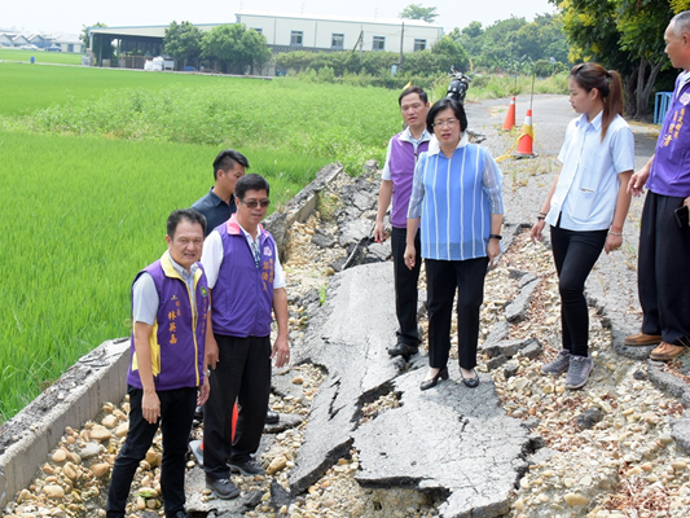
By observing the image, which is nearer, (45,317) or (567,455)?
(567,455)

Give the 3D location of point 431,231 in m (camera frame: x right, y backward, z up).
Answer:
(0.46, -4.09, 0.15)

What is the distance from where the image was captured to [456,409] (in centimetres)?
396

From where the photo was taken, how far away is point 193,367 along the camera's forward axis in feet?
11.2

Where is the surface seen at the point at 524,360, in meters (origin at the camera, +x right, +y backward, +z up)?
(1.09, -4.64, -0.62)

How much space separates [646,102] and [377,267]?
15238 mm

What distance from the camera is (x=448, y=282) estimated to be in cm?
420

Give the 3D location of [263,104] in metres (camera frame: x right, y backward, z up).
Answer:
(-2.54, -23.93, 4.81)

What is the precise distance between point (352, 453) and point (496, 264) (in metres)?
3.21

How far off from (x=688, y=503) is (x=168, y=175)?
8.75 meters

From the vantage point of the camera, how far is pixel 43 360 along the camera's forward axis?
430 cm

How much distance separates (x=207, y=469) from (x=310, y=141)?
12475mm

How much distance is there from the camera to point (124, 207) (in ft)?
26.7

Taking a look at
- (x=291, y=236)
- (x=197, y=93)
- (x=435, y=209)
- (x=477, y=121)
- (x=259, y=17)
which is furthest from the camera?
(x=259, y=17)

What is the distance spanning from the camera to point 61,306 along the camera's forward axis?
193 inches

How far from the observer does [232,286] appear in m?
3.76

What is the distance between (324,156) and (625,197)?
11.7 m

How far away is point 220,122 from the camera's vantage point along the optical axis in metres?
17.7

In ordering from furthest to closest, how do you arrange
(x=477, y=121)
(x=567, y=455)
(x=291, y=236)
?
(x=477, y=121)
(x=291, y=236)
(x=567, y=455)

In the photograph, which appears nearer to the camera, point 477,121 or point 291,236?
point 291,236

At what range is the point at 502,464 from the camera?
3.39 m

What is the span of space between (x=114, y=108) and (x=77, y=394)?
1758 cm
